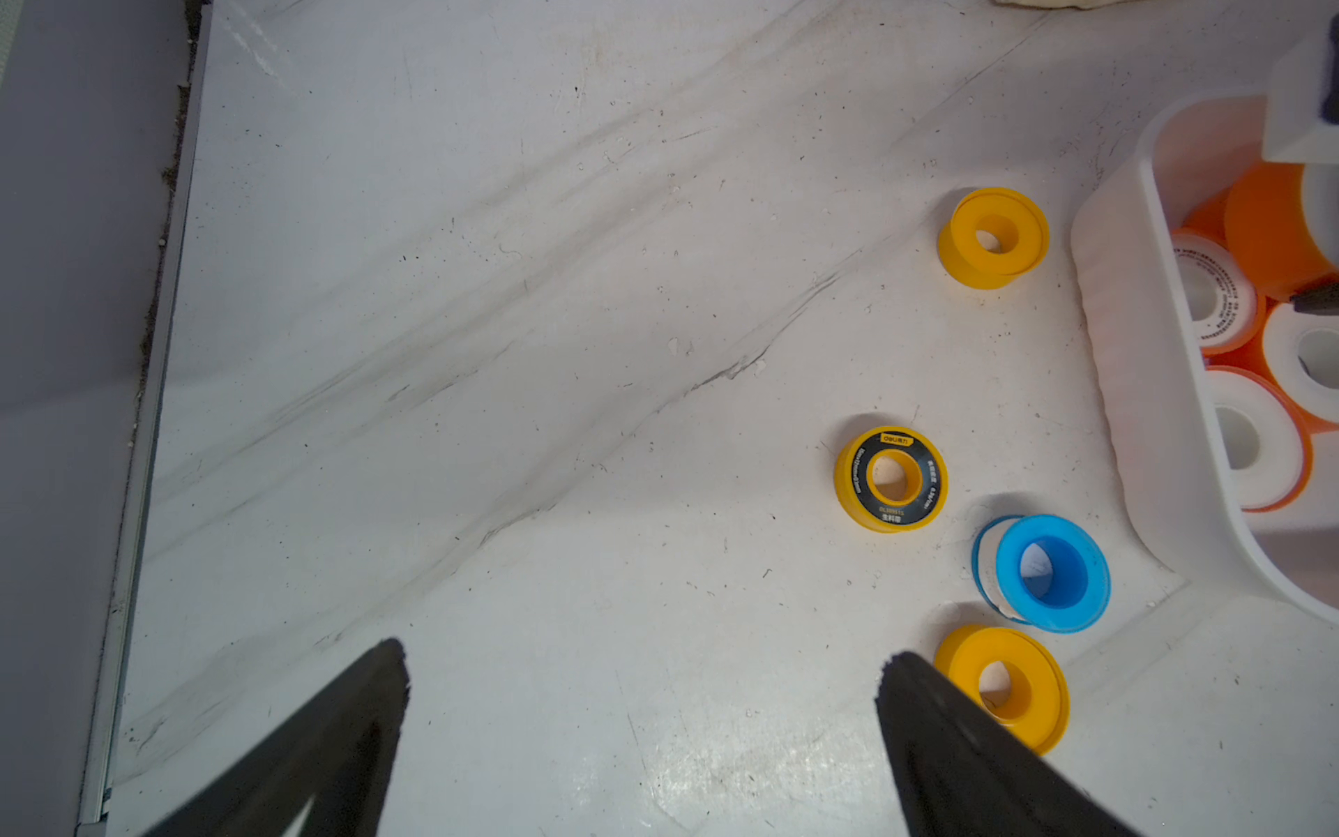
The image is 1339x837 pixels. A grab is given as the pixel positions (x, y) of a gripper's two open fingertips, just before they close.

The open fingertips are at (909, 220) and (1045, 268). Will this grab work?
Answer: No

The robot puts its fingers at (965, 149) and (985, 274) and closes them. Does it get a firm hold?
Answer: No

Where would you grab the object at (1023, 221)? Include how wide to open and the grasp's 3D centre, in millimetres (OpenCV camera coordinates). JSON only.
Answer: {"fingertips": [[974, 185], [996, 308]], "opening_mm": 81, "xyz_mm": [205, -99, 295]}

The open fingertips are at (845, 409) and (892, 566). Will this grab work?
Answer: Yes

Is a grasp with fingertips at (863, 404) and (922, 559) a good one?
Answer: Yes

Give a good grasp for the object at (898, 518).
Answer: [[864, 415], [907, 550]]

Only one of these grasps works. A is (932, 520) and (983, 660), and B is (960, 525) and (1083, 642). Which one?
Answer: B

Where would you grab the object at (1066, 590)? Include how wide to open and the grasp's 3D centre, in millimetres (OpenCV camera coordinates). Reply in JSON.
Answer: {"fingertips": [[1023, 639], [1024, 504]], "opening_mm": 66, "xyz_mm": [197, 80, 253]}

